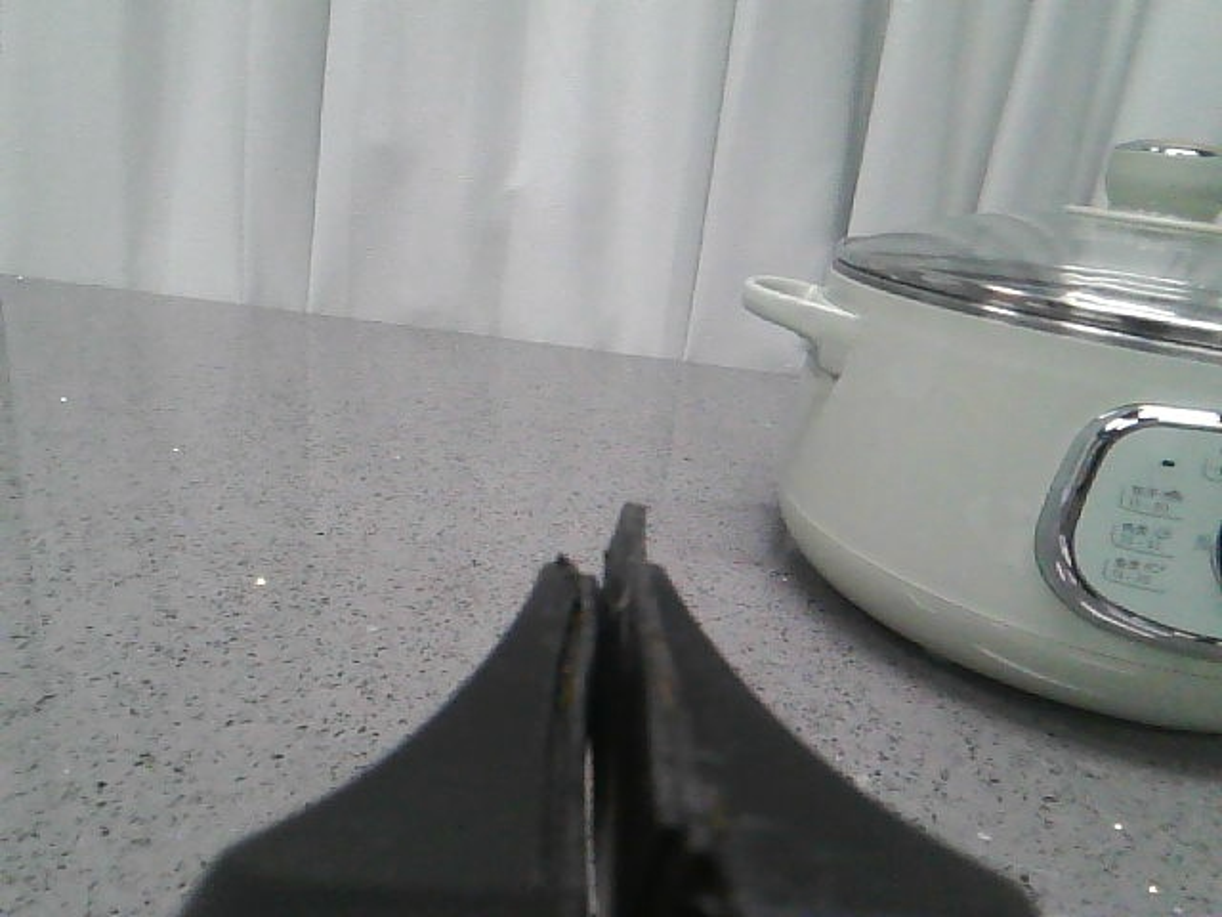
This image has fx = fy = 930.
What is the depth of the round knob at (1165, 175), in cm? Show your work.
Physical size: about 2.7 cm
Edges: (1160, 217), (1169, 143)
Size in the image = sqrt((1169 - 1160)^2 + (217 - 143)^2) = 75 px
Distance = focal length * physical size / size in the image = 930 * 2.7 / 75 = 33.5 cm
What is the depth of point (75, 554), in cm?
34.8
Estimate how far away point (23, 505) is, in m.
0.383
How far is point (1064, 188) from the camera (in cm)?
75.6
